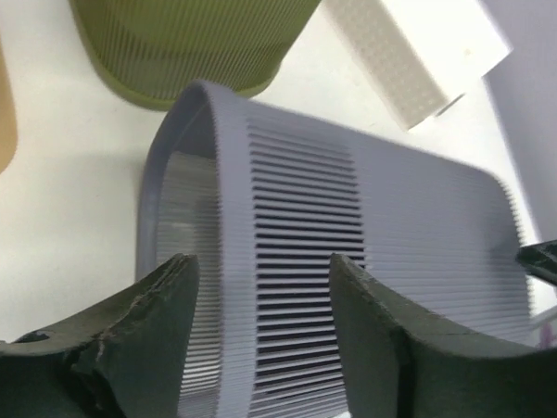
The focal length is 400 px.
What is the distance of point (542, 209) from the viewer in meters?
0.76

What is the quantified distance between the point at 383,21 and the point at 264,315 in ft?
1.64

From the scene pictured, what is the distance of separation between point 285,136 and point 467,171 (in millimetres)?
178

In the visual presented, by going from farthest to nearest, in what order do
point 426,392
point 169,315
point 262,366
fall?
point 262,366 > point 169,315 > point 426,392

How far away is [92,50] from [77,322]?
1.439 ft

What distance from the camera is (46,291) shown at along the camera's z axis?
1.235 feet

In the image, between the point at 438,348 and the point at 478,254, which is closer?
the point at 438,348

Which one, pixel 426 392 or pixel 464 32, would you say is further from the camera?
pixel 464 32

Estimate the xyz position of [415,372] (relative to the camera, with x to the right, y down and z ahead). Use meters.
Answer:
(0.022, 0.027, 0.065)

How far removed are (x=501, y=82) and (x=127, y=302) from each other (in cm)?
87.5

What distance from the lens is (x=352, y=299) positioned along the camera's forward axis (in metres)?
0.11

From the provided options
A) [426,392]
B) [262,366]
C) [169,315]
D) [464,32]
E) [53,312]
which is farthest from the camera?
[464,32]

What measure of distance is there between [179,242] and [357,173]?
0.22m

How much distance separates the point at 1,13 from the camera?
0.42m

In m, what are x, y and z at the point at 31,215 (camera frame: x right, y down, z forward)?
(-0.240, 0.007, 0.386)

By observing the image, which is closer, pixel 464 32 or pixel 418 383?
pixel 418 383

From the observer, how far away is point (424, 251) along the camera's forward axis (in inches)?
10.87

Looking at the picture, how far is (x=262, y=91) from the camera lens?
52.8 cm

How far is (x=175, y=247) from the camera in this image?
1.347 feet

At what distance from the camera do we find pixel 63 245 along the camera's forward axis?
39.2cm

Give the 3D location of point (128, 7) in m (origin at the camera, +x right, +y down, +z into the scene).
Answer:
(-0.128, -0.172, 0.347)

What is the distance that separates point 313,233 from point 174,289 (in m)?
0.13

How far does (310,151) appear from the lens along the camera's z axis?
0.25 m
